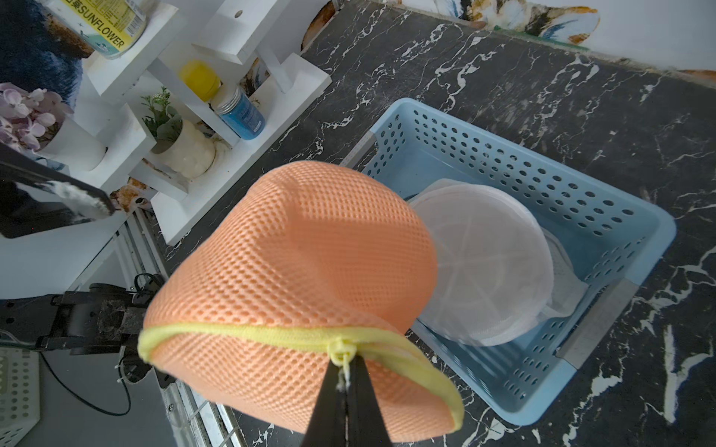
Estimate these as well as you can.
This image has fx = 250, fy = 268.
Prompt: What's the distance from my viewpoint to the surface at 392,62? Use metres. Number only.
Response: 0.498

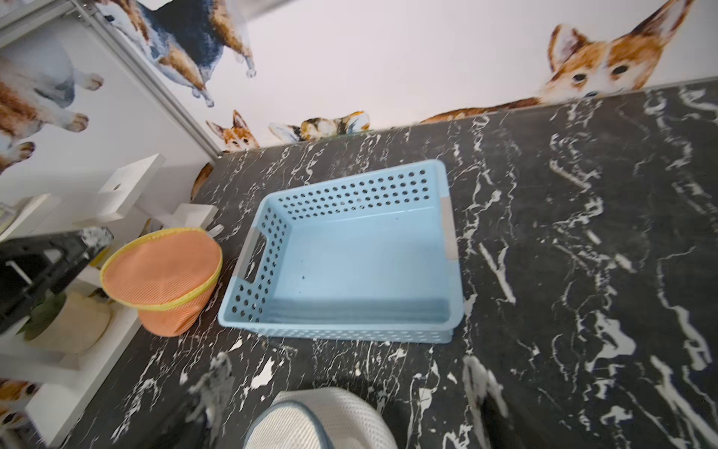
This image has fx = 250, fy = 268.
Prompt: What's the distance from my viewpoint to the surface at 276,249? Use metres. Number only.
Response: 0.438

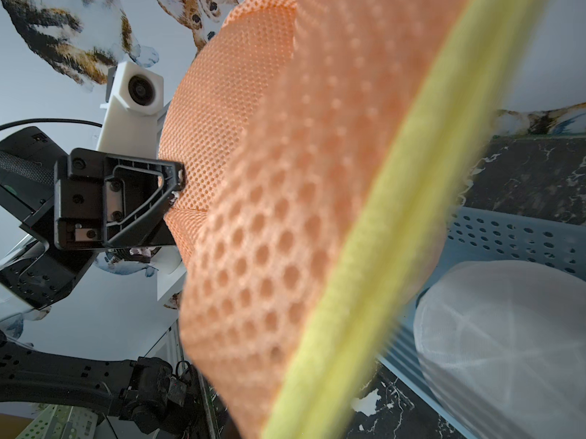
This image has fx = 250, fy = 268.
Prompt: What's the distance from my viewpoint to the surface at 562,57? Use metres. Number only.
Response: 0.402

